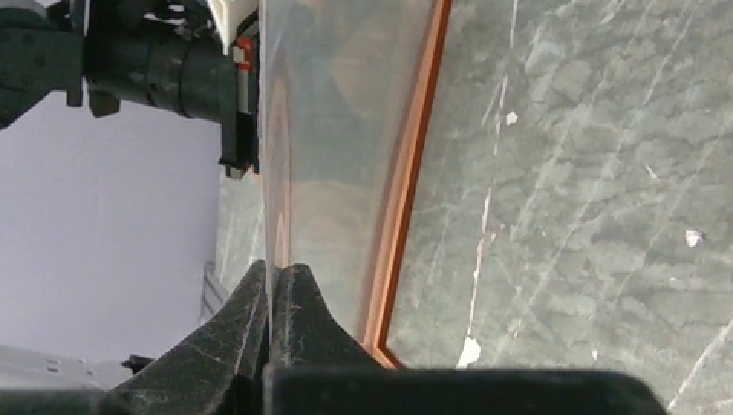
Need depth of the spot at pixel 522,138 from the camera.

33.1 centimetres.

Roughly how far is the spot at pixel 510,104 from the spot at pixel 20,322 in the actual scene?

66.9 centimetres.

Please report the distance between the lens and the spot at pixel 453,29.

38.0 centimetres.

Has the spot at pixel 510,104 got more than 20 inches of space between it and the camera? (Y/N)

N.

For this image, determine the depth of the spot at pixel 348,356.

8.9 centimetres.

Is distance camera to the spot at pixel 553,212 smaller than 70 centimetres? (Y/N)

Y.

